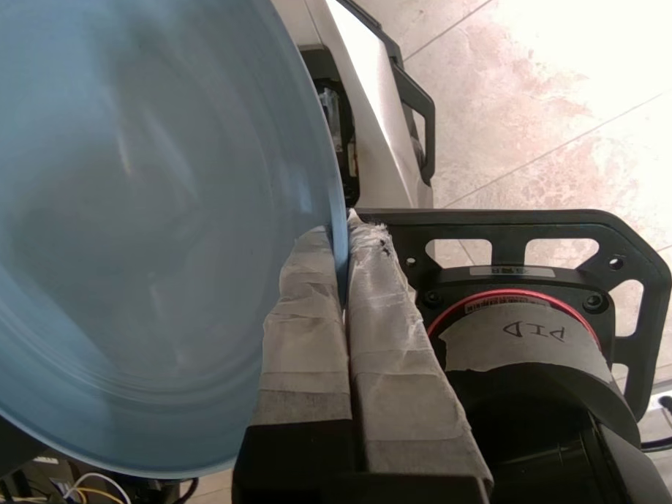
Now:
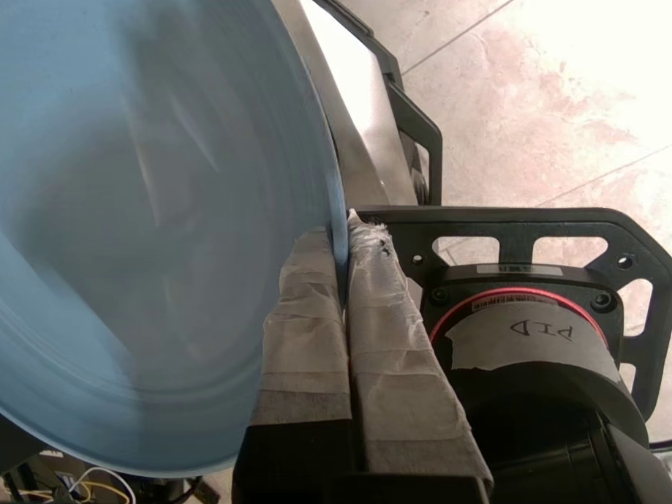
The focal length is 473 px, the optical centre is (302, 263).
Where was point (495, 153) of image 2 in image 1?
[478, 126]
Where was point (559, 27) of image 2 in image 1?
[527, 22]
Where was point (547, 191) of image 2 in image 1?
[521, 157]
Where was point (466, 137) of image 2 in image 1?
[454, 113]
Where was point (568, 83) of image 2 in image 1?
[535, 67]
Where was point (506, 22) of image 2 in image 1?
[485, 18]
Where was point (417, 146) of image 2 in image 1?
[415, 115]
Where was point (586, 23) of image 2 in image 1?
[547, 19]
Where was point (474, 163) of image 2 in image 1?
[462, 135]
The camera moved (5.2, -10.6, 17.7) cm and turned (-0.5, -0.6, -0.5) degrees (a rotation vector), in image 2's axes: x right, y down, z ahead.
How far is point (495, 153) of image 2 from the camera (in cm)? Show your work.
Match in image 1: (478, 126)
Lens distortion: small
Corrected for the turn = (478, 126) rotated by (0.5, 0.6, 0.5) degrees = (485, 123)
Disparity in y = 123 − 153 = -30 px
Pixels from centre = 123 − 263 = -140 px
Depth = (focal length × move down − pixels from centre × move ahead) / disparity = (473 × (-10.6) − (-140) × 17.7) / (-30) = (-5013.8 − (-2478)) / (-30) = -2535.8 / (-30) = 84.5 cm
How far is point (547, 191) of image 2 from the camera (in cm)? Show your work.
Match in image 1: (521, 157)
Lens distortion: small
Corrected for the turn = (521, 157) rotated by (0.5, 0.6, 0.5) degrees = (528, 154)
Disparity in y = 154 − 191 = -37 px
Pixels from centre = 154 − 263 = -109 px
Depth = (focal length × move down − pixels from centre × move ahead) / disparity = (473 × (-10.6) − (-109) × 17.7) / (-37) = (-5013.8 − (-1929.3)) / (-37) = -3084.5 / (-37) = 83.4 cm
